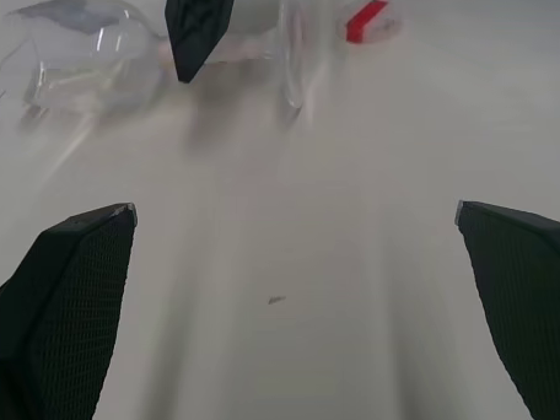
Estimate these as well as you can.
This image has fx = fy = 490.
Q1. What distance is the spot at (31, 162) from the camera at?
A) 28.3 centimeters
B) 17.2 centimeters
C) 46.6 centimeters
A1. A) 28.3 centimeters

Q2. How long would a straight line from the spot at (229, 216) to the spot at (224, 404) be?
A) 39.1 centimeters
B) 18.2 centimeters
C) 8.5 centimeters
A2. C) 8.5 centimeters

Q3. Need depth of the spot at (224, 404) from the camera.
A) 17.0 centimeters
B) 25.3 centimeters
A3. A) 17.0 centimeters

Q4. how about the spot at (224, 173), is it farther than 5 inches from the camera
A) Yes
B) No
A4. A) Yes

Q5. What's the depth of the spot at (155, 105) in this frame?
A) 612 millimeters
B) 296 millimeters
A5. B) 296 millimeters

